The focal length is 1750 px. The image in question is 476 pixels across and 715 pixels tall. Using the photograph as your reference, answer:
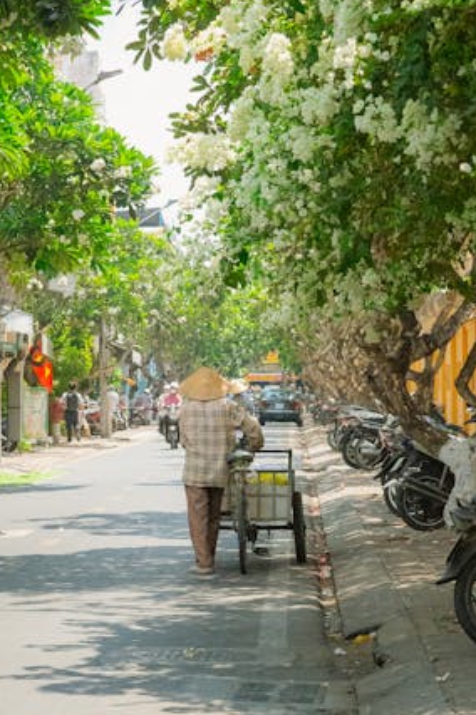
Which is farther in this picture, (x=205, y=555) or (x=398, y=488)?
(x=398, y=488)

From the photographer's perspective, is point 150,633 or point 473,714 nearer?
point 473,714

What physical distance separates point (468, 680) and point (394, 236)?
5961 mm

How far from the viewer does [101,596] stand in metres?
14.3

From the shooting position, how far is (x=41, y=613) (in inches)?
513

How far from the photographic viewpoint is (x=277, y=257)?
17.7 m

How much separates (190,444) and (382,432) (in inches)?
469

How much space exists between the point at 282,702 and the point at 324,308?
1149 centimetres

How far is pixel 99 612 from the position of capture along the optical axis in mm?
13266

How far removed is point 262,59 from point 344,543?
7.89 m

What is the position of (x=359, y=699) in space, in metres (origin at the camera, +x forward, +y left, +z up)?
(9.83, -0.69, -1.94)

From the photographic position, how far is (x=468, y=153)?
11.7 metres

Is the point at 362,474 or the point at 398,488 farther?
the point at 362,474

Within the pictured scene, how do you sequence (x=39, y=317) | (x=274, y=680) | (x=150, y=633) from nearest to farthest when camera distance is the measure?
1. (x=274, y=680)
2. (x=150, y=633)
3. (x=39, y=317)

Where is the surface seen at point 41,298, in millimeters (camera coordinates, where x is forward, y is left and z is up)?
(51442, 5761, 1710)

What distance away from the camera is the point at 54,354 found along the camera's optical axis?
54062mm

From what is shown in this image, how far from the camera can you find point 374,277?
16.6m

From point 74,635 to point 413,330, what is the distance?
11.2m

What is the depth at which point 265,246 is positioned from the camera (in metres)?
17.9

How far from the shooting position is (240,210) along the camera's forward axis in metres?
15.6

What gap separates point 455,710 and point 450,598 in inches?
178

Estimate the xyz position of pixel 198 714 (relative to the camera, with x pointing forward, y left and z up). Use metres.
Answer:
(9.02, 0.21, -1.85)

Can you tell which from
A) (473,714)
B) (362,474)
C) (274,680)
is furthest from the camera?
(362,474)
